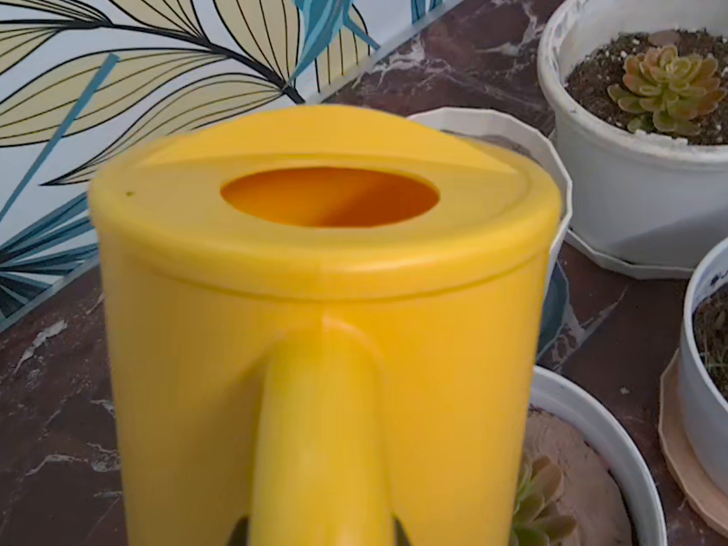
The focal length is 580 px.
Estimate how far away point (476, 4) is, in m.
0.648
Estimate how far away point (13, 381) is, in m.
0.506
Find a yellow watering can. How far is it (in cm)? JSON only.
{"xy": [329, 246], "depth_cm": 8.3}
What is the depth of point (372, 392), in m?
0.075
